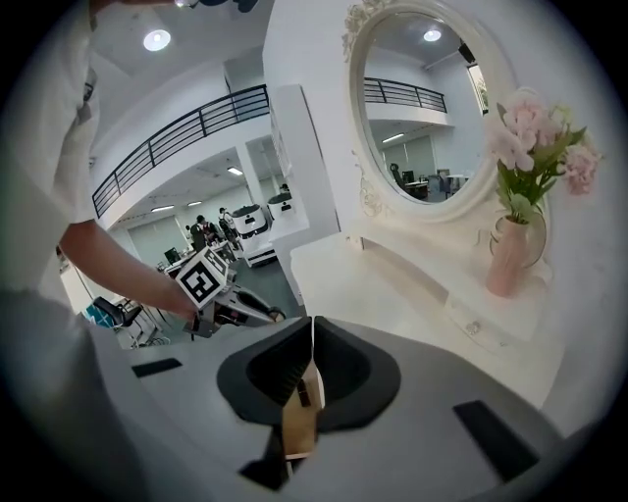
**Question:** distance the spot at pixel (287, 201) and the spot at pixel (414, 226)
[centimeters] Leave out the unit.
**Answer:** 223.6

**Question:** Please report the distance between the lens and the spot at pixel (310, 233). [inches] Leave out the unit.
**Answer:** 48.6

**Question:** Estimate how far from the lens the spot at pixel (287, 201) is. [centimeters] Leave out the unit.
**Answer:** 240.1

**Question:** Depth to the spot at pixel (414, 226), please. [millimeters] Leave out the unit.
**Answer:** 420

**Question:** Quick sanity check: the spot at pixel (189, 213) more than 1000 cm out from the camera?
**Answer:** no

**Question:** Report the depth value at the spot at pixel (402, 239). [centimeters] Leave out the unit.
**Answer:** 42.6

